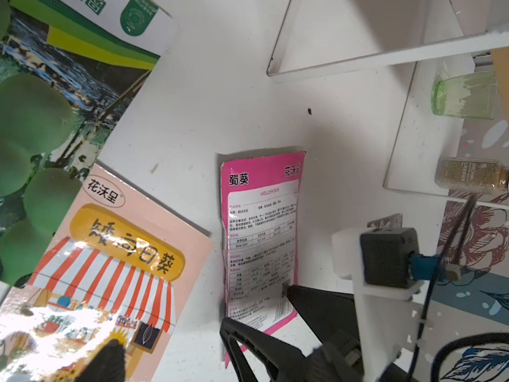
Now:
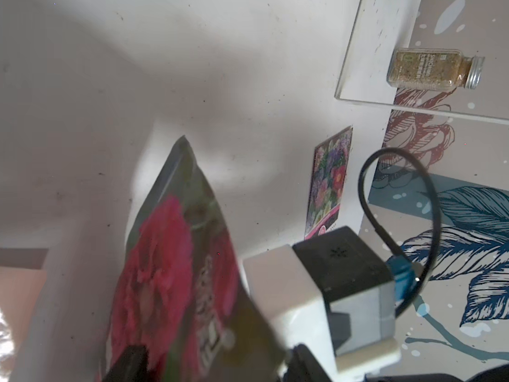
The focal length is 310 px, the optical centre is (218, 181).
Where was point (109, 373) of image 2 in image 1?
on the gripper
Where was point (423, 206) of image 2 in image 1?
[490, 307]
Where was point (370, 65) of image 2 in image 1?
[415, 167]
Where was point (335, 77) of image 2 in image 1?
[382, 174]
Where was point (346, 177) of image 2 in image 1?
hidden
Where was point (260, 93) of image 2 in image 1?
[326, 173]
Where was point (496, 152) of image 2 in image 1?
out of view
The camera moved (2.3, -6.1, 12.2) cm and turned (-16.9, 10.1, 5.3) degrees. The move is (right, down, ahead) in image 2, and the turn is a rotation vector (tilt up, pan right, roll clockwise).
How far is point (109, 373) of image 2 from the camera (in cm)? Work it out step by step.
Same point in image 1: it moves with the camera, so can't triangulate
Depth ≈ 8.1 cm
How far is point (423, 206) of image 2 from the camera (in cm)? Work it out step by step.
Same point in image 1: (490, 307)
Lens distortion: small, but non-square pixels can throw off triangulation
Depth ≈ 62.5 cm
